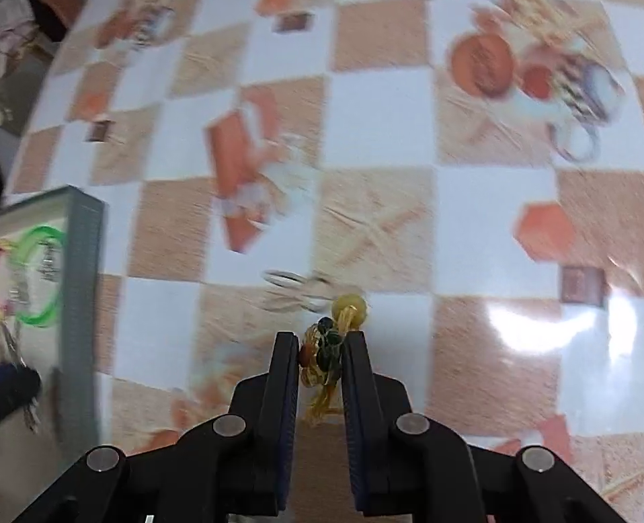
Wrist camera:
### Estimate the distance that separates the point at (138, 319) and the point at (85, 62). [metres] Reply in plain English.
From the point at (138, 319) to the point at (85, 62) it is 0.279 m.

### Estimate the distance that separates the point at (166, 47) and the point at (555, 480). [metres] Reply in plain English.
From the point at (166, 47) to the point at (555, 480) it is 0.366 m.

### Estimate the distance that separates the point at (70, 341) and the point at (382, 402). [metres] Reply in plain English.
From the point at (70, 341) to the point at (382, 402) it is 0.221 m.

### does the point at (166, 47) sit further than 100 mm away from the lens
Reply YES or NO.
YES.

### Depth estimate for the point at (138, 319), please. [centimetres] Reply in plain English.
The depth of the point at (138, 319) is 24.1 cm.

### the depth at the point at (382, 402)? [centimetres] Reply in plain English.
Relative to the camera, the point at (382, 402) sits at a depth of 8.6 cm.

